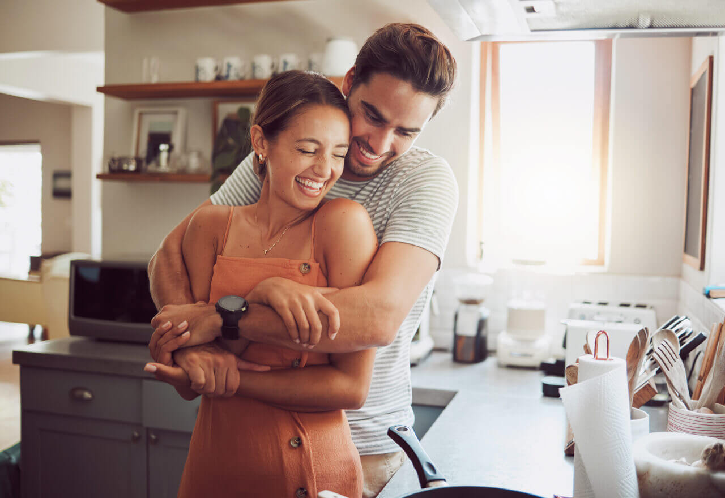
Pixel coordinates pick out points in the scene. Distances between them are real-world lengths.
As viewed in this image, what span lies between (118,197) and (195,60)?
2.95 feet

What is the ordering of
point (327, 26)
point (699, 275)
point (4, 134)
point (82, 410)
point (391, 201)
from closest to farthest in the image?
point (391, 201)
point (699, 275)
point (82, 410)
point (327, 26)
point (4, 134)

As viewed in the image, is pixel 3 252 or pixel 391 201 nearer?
pixel 391 201

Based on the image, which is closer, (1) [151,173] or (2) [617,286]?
(2) [617,286]

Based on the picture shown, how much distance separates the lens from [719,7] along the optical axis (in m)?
1.07

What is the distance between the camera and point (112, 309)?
2705 millimetres

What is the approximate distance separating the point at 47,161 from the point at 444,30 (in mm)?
8515

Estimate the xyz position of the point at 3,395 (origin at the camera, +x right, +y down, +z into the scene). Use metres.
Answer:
(-3.18, 1.30, 5.27)

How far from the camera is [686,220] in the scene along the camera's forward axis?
2.47 meters

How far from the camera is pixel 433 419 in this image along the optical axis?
7.52 ft

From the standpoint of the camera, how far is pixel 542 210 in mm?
2932

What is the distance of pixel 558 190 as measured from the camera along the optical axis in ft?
9.53

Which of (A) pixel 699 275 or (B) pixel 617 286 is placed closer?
(A) pixel 699 275

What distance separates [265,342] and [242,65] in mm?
2355

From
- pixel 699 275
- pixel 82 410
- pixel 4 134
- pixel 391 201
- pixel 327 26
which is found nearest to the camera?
pixel 391 201

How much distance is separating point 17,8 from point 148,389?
13.4ft

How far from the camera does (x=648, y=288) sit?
8.60 feet

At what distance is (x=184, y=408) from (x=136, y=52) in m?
2.11

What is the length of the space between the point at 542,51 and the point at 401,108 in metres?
2.04

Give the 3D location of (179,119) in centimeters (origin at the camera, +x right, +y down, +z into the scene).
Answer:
(-100, -71, 324)

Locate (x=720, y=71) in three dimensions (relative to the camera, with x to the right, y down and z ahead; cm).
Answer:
(114, -56, 189)

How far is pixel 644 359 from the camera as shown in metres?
1.26

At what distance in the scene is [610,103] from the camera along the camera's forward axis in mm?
2748
